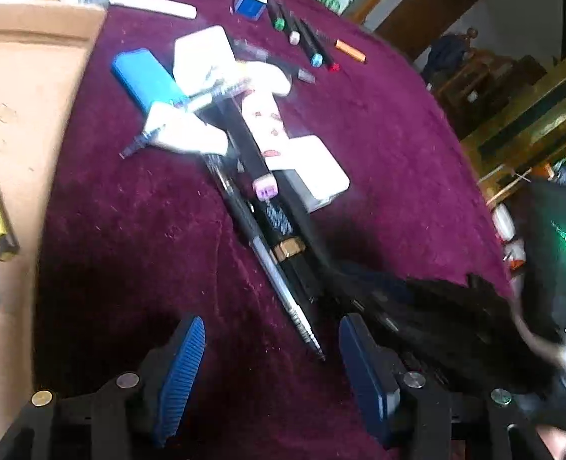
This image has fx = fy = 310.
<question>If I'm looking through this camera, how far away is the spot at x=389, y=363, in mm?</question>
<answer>The spot at x=389, y=363 sits about 82 mm away.</answer>
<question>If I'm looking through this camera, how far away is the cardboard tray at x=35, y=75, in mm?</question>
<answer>The cardboard tray at x=35, y=75 sits about 138 mm away.</answer>
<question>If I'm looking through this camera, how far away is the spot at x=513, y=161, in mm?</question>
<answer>The spot at x=513, y=161 sits about 1646 mm away.</answer>
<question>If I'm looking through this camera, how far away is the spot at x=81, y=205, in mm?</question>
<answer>The spot at x=81, y=205 sits about 141 mm away.</answer>
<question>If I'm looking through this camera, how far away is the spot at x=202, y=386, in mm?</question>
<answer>The spot at x=202, y=386 sits about 132 mm away.</answer>
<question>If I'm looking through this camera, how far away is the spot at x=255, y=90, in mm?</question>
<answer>The spot at x=255, y=90 sits about 236 mm away.</answer>
